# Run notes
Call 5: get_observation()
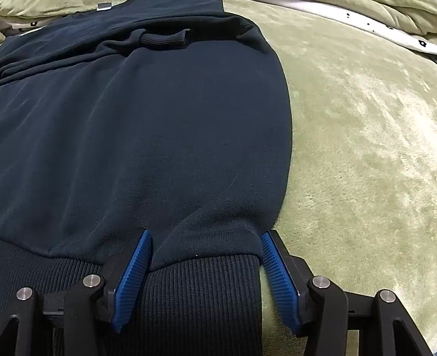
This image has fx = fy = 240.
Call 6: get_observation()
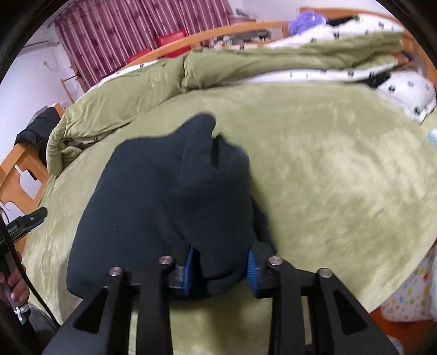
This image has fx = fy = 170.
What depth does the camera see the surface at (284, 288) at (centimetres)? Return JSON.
{"estimate_cm": 5.9}
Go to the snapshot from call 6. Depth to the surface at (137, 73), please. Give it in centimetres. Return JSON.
{"estimate_cm": 64.9}
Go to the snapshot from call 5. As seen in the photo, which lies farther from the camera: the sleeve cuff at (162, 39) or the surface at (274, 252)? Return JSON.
{"estimate": "sleeve cuff at (162, 39)"}
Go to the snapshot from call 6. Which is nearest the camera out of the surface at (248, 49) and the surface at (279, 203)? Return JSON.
{"estimate": "surface at (279, 203)"}
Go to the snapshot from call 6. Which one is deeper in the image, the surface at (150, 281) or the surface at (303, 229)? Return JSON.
{"estimate": "surface at (303, 229)"}
